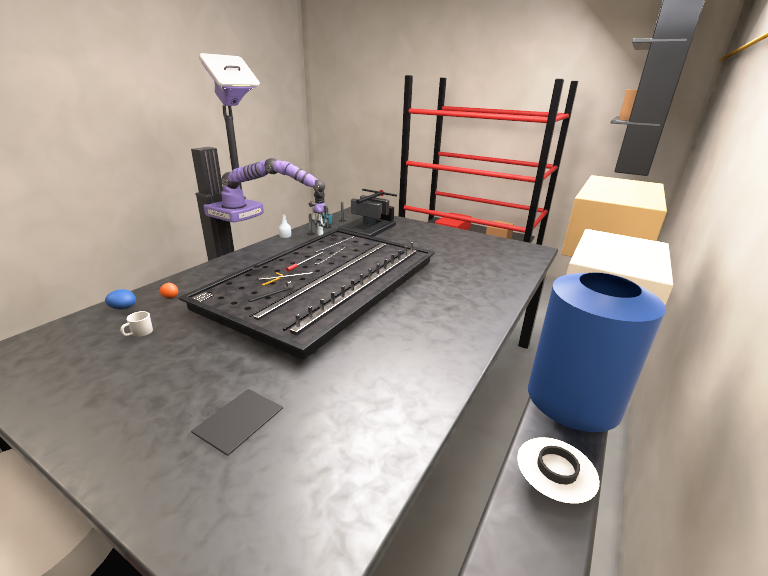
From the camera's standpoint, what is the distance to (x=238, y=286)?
187.9 cm

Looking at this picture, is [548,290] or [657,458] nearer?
[657,458]

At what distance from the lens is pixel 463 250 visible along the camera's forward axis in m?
2.547

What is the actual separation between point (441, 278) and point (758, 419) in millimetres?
1442

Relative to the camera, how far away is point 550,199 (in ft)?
11.444

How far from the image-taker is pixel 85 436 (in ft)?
3.797

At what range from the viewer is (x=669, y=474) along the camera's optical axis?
1.320 metres

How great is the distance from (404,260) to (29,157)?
8.504 ft

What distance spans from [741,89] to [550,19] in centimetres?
175.7

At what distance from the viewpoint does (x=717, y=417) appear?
3.511ft

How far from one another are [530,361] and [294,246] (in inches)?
70.02

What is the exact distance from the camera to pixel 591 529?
57.8 centimetres

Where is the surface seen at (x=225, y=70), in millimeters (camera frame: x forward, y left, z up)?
(2475, 978, 1342)

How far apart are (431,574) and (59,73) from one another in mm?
3628

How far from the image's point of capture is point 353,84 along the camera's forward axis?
168.29 inches

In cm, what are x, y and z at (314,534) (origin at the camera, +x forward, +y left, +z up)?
(92.7, 16.1, -56.9)

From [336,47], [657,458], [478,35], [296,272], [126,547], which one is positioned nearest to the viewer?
[126,547]

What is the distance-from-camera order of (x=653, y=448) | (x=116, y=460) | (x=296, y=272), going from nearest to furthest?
(x=116, y=460), (x=653, y=448), (x=296, y=272)

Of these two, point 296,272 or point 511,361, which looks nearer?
point 296,272

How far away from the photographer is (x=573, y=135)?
3.412m

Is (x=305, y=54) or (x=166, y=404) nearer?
(x=166, y=404)

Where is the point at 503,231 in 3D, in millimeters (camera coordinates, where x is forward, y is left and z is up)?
(3396, -1012, 478)

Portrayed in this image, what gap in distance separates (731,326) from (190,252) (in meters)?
3.964
